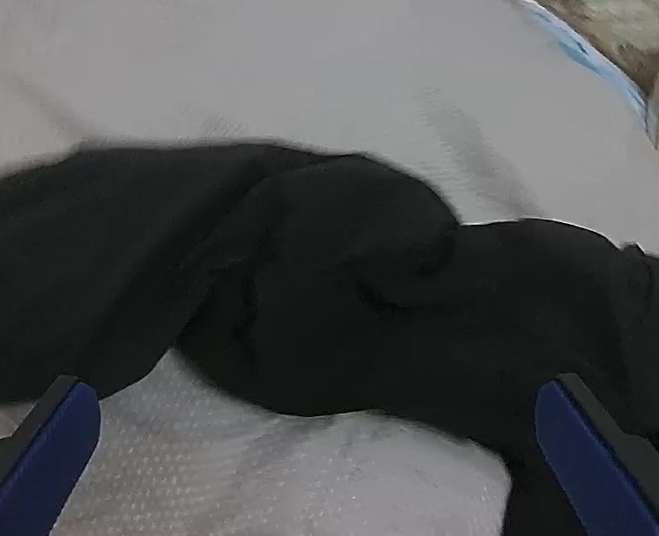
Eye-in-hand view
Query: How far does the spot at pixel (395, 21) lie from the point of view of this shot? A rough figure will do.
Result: 55 cm.
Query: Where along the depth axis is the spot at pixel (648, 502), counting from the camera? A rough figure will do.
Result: 7 cm.
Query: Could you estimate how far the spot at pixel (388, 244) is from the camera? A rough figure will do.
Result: 29 cm.
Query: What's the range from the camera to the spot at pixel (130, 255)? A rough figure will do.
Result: 24 cm.
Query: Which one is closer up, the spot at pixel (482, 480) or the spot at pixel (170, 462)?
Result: The spot at pixel (170, 462).
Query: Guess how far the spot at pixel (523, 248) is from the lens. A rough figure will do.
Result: 33 cm.
